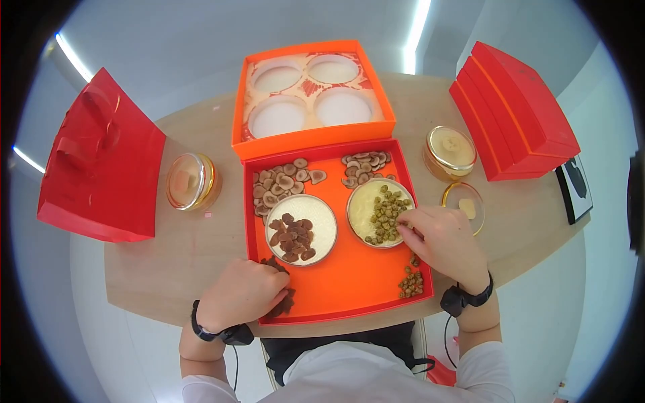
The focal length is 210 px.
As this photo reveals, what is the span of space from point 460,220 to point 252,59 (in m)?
0.543

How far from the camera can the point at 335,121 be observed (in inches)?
15.48

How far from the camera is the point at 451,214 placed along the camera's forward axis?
0.235 m

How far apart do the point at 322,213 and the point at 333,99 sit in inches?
9.32

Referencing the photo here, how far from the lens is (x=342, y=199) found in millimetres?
372

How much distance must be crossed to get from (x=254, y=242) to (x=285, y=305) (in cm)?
12.9

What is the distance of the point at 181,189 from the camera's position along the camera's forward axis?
34.2 centimetres

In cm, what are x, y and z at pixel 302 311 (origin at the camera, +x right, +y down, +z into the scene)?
(-4.3, 18.8, 31.9)

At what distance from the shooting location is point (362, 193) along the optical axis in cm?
34.0

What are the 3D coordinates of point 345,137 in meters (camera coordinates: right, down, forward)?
(0.032, -0.112, 0.348)

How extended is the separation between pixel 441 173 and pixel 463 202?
7.6 centimetres

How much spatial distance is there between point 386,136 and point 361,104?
9.5 centimetres

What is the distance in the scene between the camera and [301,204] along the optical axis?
1.121 feet

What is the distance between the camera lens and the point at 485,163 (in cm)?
38.7

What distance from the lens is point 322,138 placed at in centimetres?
34.5

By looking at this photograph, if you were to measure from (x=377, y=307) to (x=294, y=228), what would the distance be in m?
0.195

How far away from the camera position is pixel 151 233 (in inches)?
14.25

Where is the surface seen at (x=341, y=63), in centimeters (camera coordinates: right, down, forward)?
(3.6, -34.3, 43.0)
